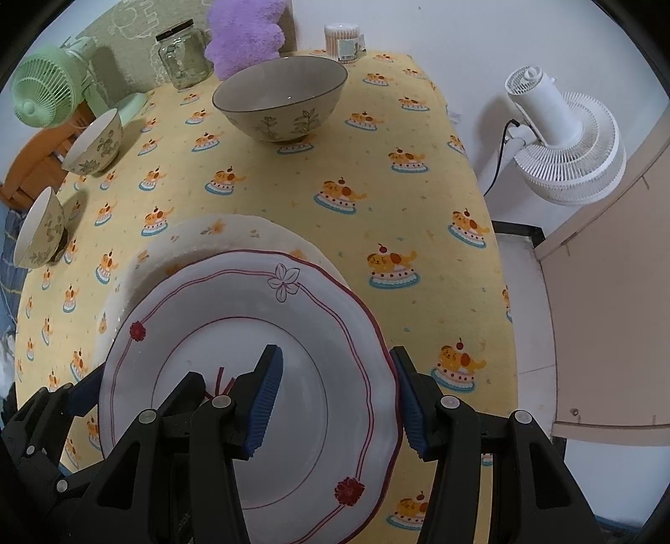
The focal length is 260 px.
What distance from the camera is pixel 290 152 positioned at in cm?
23.0

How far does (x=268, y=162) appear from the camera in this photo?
0.227 meters

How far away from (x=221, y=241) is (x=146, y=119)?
39.5 cm

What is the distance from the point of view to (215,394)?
0.125 meters

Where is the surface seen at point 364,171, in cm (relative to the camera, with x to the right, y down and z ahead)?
(2.8, -10.5, 21.8)

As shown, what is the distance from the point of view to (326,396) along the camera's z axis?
118 millimetres

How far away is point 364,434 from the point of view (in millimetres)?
92

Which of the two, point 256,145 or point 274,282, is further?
point 256,145

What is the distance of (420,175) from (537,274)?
1.139 m

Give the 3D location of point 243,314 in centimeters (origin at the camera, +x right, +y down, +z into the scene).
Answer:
(-5.0, 1.5, 13.8)

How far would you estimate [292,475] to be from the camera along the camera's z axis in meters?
0.107

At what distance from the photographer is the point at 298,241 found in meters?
0.150

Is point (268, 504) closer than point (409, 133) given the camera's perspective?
Yes

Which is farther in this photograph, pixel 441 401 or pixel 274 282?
pixel 274 282

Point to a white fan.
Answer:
(566, 143)

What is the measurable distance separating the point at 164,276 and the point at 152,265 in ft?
0.048

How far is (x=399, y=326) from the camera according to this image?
173 millimetres

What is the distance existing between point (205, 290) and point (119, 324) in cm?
7.9
